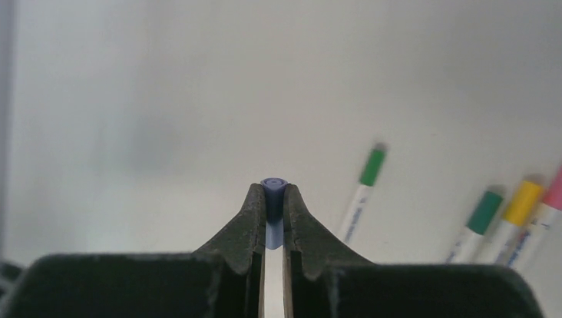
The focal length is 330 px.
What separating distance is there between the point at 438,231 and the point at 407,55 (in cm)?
14.1

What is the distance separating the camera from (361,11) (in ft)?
0.939

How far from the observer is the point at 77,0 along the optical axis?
0.530m

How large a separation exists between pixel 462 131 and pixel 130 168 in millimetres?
399

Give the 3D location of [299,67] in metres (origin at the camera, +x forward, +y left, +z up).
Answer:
(0.317, -0.018, 0.088)

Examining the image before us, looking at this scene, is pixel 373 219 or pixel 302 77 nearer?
pixel 373 219

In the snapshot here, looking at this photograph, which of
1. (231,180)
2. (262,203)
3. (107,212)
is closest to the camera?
(262,203)

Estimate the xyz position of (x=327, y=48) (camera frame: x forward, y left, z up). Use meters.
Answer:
(0.302, -0.043, 0.101)

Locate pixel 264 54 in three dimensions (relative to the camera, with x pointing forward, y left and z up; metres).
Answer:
(0.339, 0.017, 0.107)

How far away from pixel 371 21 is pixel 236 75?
149 mm

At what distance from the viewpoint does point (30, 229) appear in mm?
593

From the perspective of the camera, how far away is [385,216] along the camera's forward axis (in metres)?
0.273

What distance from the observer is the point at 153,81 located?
1.402 feet

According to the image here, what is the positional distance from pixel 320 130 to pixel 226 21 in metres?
0.173

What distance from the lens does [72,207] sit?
0.521m

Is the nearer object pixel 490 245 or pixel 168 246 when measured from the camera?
pixel 490 245

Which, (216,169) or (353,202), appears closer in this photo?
(353,202)

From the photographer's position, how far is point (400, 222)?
0.267m

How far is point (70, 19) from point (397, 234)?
59.8 cm

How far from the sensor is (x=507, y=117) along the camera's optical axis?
23.0cm

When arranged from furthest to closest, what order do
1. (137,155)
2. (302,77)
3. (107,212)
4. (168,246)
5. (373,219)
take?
(107,212) → (137,155) → (168,246) → (302,77) → (373,219)

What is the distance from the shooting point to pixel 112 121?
1.551 feet

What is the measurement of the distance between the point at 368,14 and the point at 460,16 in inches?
2.86
